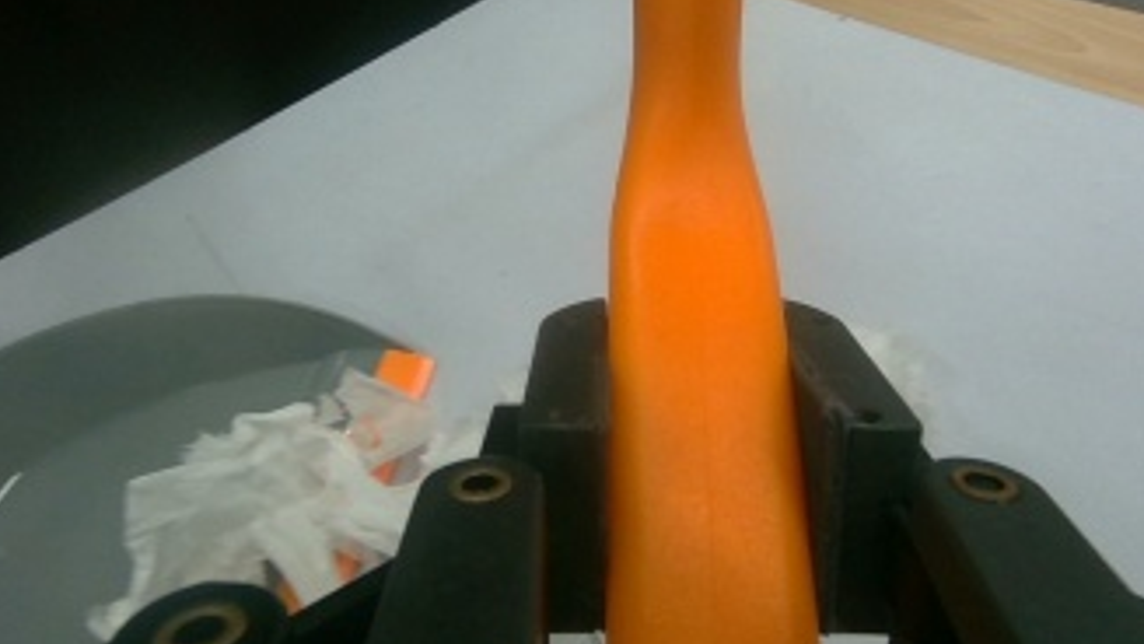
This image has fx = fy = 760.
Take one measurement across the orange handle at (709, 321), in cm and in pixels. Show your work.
Physical span: about 2.0 cm
Edges: (614, 325), (782, 319)
Apparent span = sqrt((782 - 614)^2 + (325 - 319)^2) = 168 px
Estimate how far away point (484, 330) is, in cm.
27.2
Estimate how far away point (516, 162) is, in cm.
33.5
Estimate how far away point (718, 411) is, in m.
0.085
